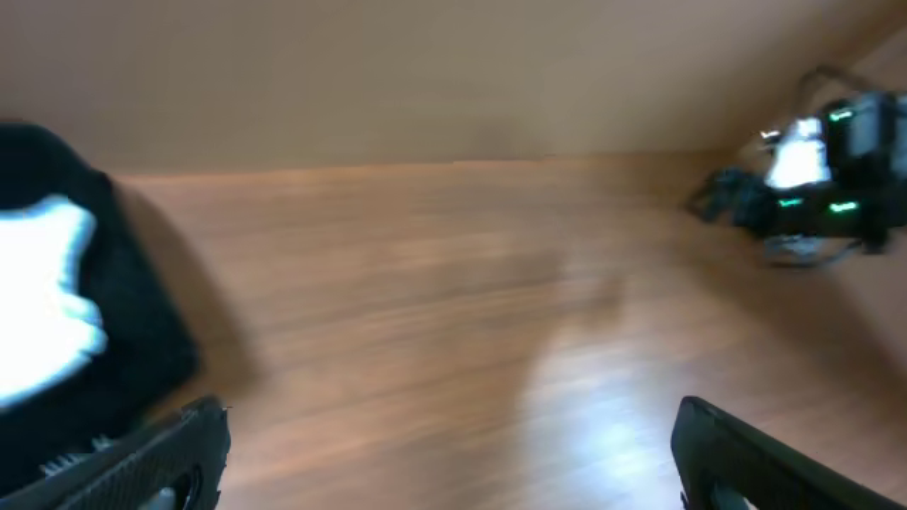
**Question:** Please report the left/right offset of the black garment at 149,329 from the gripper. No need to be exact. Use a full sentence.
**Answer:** To line the gripper up with the black garment at 149,329, it needs to move 24 cm left.

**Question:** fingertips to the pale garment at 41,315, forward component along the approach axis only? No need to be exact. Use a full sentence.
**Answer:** Ignoring sideways offset, the pale garment at 41,315 is ahead of the fingertips along the approach axis by 19 cm.

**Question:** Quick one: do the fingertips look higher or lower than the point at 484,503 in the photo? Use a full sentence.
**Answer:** The fingertips are higher in the photo.

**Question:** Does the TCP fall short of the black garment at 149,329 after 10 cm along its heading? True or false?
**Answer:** true

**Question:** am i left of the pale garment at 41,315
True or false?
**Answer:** false

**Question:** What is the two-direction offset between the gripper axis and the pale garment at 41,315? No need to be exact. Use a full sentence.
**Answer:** To center the pale garment at 41,315 on the tool axis, the gripper moves 29 cm left and 10 cm down.

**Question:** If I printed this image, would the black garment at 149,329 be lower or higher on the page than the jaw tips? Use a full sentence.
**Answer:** The black garment at 149,329 is higher in the image.

